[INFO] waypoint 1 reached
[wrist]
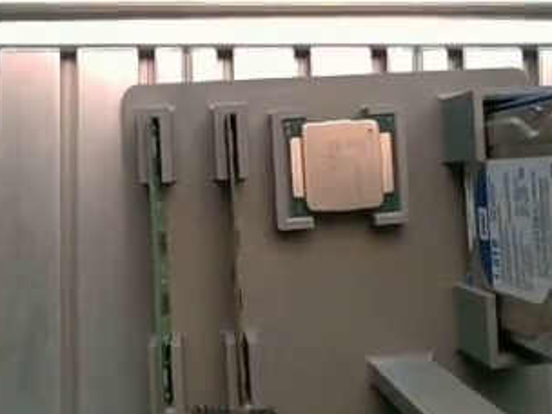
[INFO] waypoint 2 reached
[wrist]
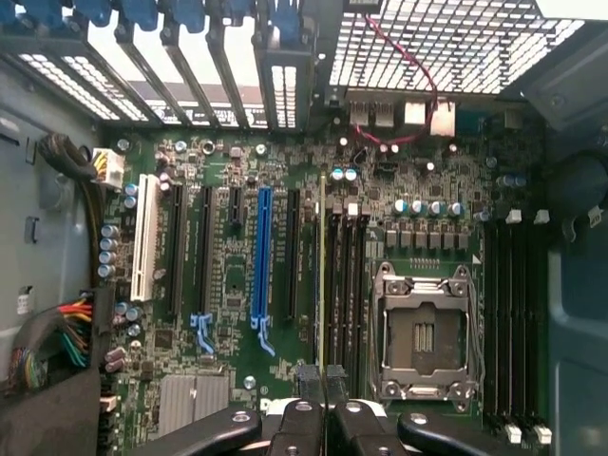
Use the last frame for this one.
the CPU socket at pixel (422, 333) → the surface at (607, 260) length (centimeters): 12.1
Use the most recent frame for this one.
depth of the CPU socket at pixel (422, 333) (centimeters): 26.3
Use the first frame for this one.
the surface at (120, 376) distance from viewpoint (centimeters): 35.7
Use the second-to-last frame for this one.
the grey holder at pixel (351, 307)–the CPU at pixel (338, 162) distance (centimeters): 7.3
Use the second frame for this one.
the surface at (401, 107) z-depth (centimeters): 25.7
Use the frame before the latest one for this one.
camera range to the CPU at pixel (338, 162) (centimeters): 34.8
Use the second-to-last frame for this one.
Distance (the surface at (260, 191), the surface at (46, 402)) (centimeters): 14.9
